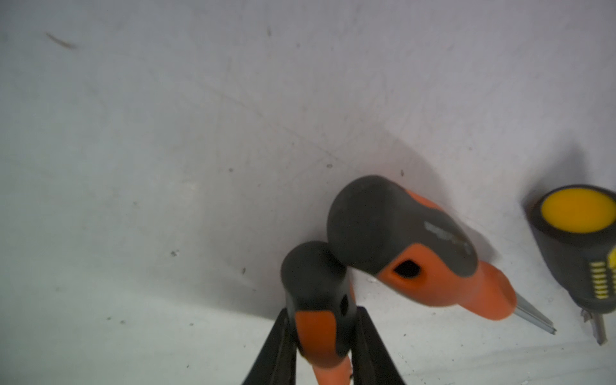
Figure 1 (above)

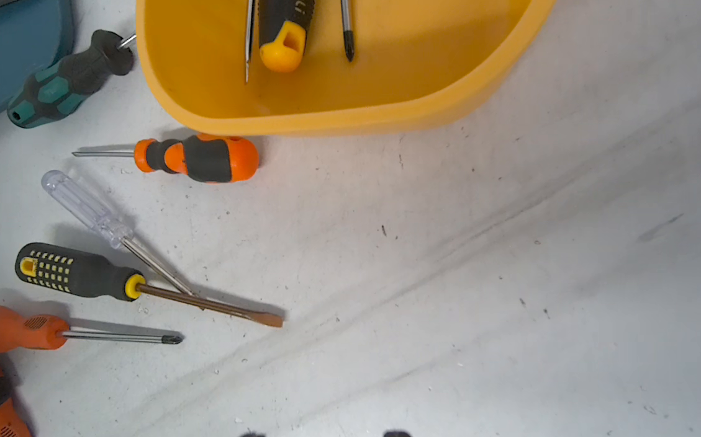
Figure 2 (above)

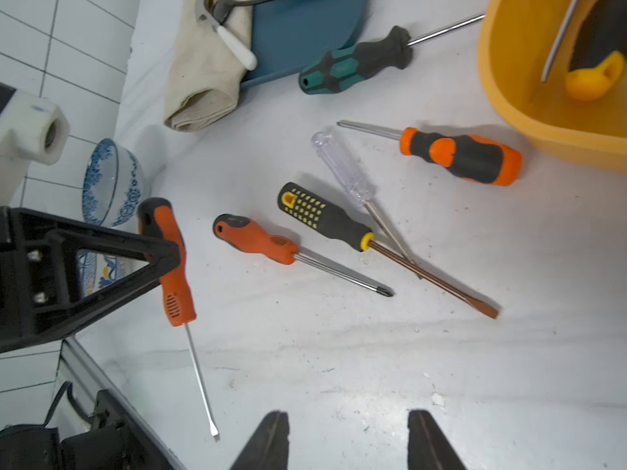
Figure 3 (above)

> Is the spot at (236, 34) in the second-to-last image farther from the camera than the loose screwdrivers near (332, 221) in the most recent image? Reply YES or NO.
NO
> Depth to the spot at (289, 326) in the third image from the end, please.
approx. 0.079 metres
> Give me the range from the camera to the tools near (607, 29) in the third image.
approx. 0.146 metres
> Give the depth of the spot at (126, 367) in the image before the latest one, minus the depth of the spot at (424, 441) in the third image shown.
0.182 metres
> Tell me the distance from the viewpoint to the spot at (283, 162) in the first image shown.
approx. 0.068 metres
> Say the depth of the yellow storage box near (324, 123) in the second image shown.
approx. 0.141 metres
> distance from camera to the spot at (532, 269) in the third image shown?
approx. 0.177 metres
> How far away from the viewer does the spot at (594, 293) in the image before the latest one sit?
approx. 0.173 metres
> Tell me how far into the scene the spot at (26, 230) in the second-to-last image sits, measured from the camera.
approx. 0.296 metres
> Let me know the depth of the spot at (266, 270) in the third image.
approx. 0.325 metres
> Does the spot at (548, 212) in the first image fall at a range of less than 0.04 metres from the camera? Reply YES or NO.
NO
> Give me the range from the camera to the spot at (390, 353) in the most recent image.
approx. 0.229 metres
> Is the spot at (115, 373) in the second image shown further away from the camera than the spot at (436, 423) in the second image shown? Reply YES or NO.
YES
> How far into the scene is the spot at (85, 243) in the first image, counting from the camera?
approx. 0.067 metres
